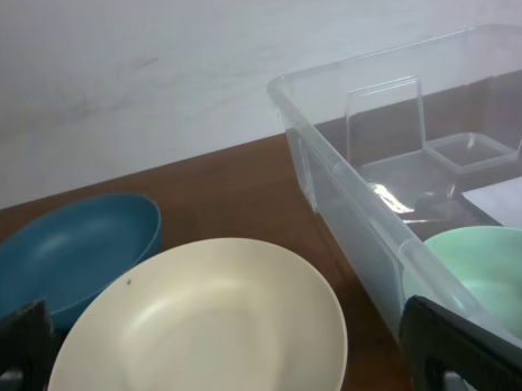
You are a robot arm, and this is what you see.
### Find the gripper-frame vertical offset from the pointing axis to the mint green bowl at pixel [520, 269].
8.9 cm down

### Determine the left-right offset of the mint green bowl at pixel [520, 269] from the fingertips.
20.2 cm to the right

